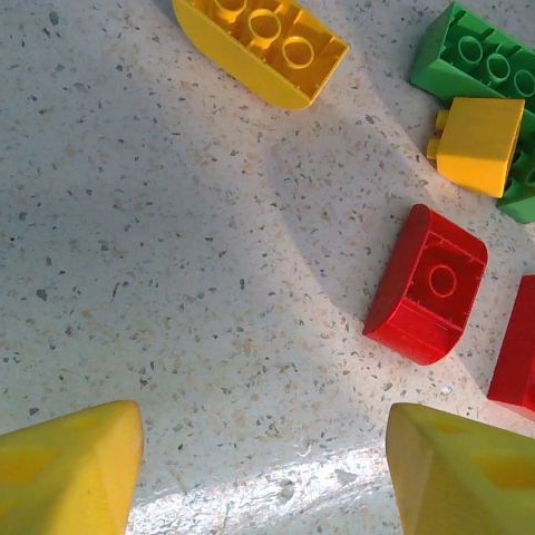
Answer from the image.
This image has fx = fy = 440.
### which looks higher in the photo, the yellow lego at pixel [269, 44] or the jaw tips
the yellow lego at pixel [269, 44]

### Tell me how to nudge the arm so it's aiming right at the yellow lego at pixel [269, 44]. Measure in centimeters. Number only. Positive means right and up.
[0.1, 7.4]

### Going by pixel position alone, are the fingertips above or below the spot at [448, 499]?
above

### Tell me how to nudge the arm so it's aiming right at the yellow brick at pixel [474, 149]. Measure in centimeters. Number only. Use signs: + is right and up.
[9.0, 3.3]

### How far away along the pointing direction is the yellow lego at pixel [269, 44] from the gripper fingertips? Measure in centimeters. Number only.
12.0

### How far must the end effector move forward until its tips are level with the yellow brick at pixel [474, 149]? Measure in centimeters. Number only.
12.2

